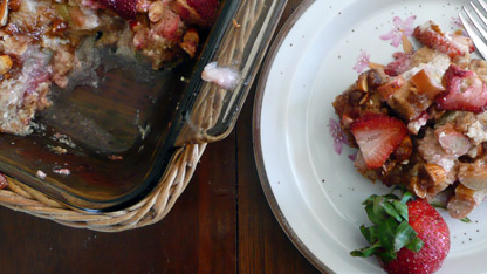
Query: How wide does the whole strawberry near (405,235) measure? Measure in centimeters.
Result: roughly 3.5 centimeters
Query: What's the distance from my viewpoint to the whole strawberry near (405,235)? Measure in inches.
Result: roughly 11.9 inches
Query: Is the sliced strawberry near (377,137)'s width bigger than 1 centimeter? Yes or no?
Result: yes
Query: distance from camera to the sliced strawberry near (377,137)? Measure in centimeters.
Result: roughly 31.7 centimeters
